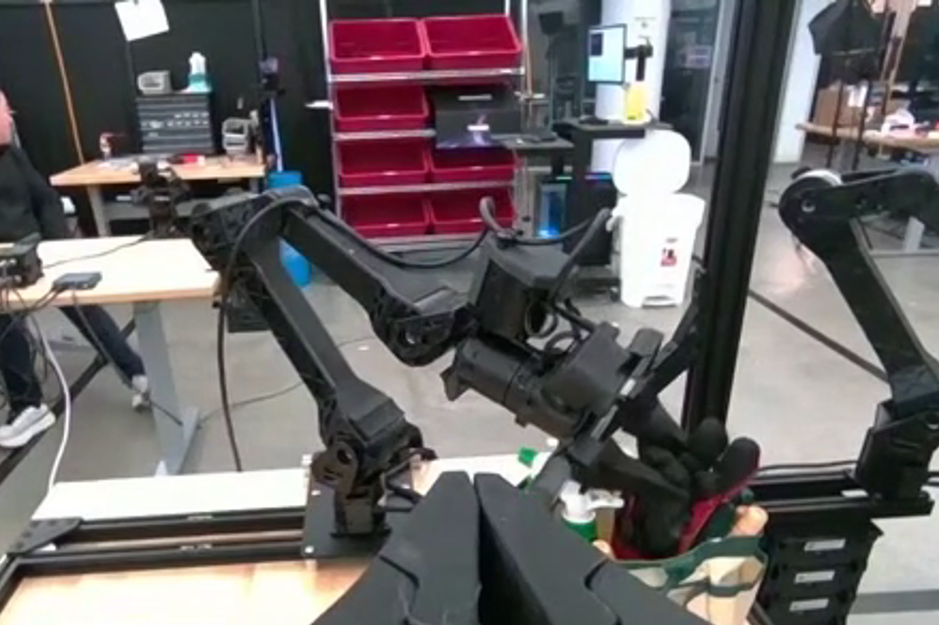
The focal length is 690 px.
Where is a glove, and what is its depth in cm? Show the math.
Pixel: (696, 470)
Edge pixels: (668, 554), (707, 421)
Size in pixels = √((707 − 668)² + (554 − 421)²) = 139 px
Real size ≈ 10.7 cm
Distance = focal length × real size ÷ size in pixels = 690 × 10.7 ÷ 139 = 53.1 cm
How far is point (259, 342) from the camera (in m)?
3.56
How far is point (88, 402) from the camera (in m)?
3.03
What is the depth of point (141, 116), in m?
4.41
